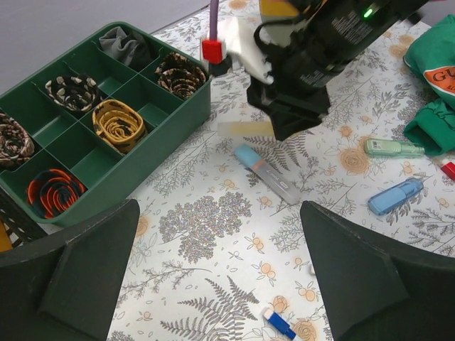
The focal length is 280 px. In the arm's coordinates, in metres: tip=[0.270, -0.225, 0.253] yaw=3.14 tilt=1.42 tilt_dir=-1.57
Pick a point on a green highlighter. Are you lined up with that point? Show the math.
Green highlighter: pixel (377, 147)
Going straight down, the gripper lands at: (225, 282)
Offset right in the picture ≈ 0.230 m
Offset up in the picture ≈ 0.186 m
Picture right, in the arm's axes = (cos(yaw), sin(yaw)) = (cos(3.14), sin(3.14)) = (-1.000, 0.002)
Picture up, in the arm's axes = (-sin(yaw), cos(yaw)) = (-0.002, -1.000)
Move = offset right × picture right + offset up × picture up = 0.230 × (-1.000, 0.002) + 0.186 × (-0.002, -1.000) = (-0.230, -0.186) m
Target = tip + move = (0.270, -0.225) + (-0.230, -0.186) = (0.040, -0.411) m
Length of the move = √((-0.230)² + (-0.186)²) = 0.296 m
Lined up (within 0.02 m)? 0.296 ≥ 0.02, so no
